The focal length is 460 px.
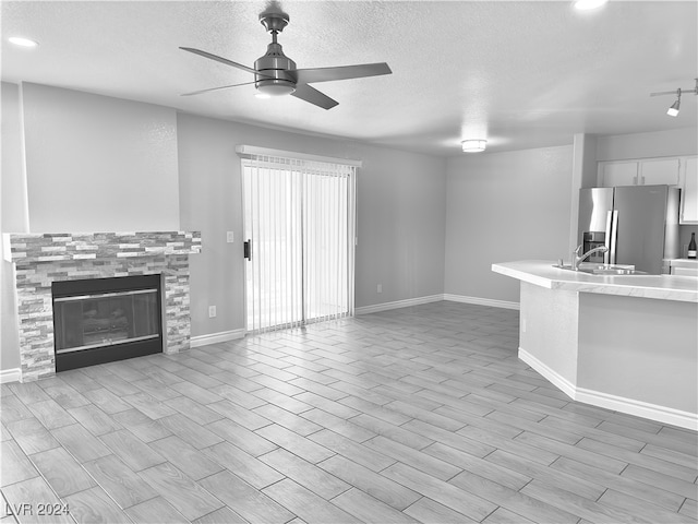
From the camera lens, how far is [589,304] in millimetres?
3537

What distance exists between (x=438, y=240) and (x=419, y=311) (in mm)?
1619

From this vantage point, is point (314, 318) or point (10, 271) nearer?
point (10, 271)

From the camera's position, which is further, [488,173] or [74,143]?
[488,173]

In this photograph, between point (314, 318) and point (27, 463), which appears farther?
point (314, 318)

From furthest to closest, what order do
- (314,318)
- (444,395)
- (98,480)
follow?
(314,318)
(444,395)
(98,480)

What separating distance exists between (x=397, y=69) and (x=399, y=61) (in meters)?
0.16

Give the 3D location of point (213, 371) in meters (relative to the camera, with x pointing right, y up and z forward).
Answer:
(-1.25, -1.01, 4.26)

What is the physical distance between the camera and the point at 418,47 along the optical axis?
2988mm

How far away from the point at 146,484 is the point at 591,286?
10.3ft

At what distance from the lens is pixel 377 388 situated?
3.86 meters

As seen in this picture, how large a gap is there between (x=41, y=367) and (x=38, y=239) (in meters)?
1.12

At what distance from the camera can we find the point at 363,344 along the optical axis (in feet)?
17.3

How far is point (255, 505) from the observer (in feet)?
7.38

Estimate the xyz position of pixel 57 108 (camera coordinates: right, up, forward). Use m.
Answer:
(-2.54, 1.33, 4.02)

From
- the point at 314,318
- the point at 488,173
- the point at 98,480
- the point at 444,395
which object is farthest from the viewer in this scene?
the point at 488,173

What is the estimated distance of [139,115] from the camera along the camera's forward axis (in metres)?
4.48

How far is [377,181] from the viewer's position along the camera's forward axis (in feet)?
23.4

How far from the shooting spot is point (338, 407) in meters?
3.45

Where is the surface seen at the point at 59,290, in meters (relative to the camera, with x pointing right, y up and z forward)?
(-2.62, -0.26, 4.18)

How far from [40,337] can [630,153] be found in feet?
22.5

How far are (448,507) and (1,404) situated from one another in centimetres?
333

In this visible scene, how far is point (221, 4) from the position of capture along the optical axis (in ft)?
7.88
